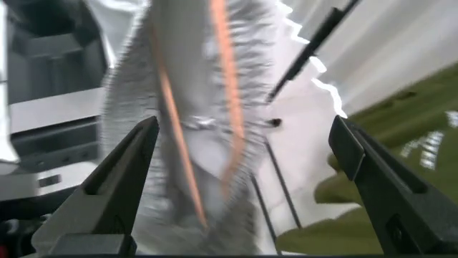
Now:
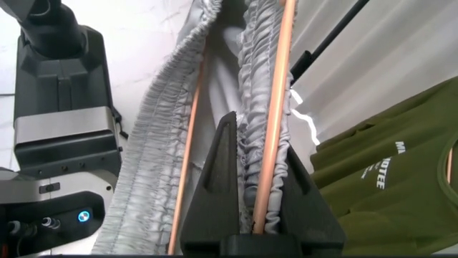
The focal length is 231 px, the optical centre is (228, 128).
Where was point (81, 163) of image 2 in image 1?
[83, 151]
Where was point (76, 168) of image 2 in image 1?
[77, 158]
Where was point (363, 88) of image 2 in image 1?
[398, 51]
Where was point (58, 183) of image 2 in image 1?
[59, 175]
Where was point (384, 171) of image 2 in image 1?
[434, 149]
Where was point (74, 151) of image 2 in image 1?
[74, 139]
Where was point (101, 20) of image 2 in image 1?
out of view
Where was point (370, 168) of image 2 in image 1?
[414, 145]
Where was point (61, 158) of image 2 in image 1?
[61, 147]
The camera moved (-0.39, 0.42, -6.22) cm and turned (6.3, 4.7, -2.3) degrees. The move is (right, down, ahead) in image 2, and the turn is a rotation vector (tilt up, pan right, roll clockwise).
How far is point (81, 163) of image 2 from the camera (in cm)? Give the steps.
Match in image 1: (83, 151)
Lens distortion: small
Corrected for the turn = (83, 151) rotated by (-6.3, -4.7, 2.3) degrees = (51, 172)
Shift in x = 51 − 81 = -30 px
Pixels from centre = 51 − 228 = -177 px
Depth = (focal length × move right − pixels from centre × move ahead) / shift = (231 × (-0.39) − (-177) × (-6.22)) / (-30) = (-90.09 − 1100.94) / (-30) = -1191.03 / (-30) = 39.7 cm
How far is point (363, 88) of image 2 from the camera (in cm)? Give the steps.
Match in image 1: (398, 51)
Lens distortion: small
Corrected for the turn = (398, 51) rotated by (-6.3, -4.7, 2.3) degrees = (369, 88)
Shift in x = 369 − 363 = 6 px, too small to triangulate
Estimated depth ≈ 127.4 cm
